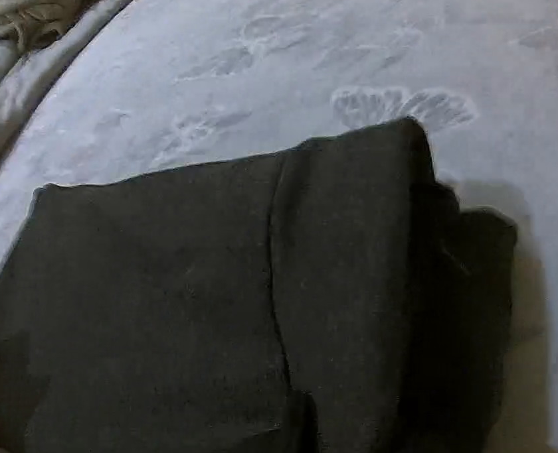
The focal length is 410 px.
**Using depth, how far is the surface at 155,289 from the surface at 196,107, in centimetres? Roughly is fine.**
About 21 centimetres.

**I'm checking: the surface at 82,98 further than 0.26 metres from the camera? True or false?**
True.

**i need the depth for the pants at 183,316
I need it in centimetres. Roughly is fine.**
About 17 centimetres.

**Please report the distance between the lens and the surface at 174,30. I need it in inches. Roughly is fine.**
About 23 inches.

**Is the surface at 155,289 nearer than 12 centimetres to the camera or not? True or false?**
False.

